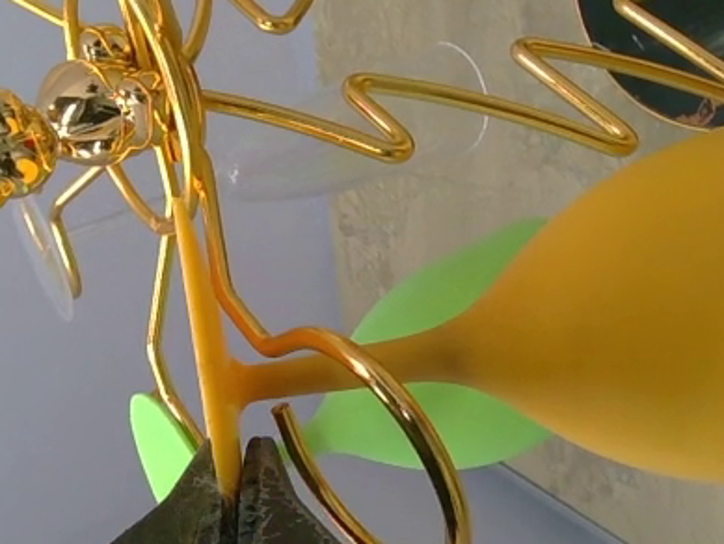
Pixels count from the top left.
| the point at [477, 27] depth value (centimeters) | 46.8 |
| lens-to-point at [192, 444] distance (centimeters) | 19.3 |
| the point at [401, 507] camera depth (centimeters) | 63.1 |
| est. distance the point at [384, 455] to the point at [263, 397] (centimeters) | 12.8 |
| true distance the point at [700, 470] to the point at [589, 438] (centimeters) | 2.1 |
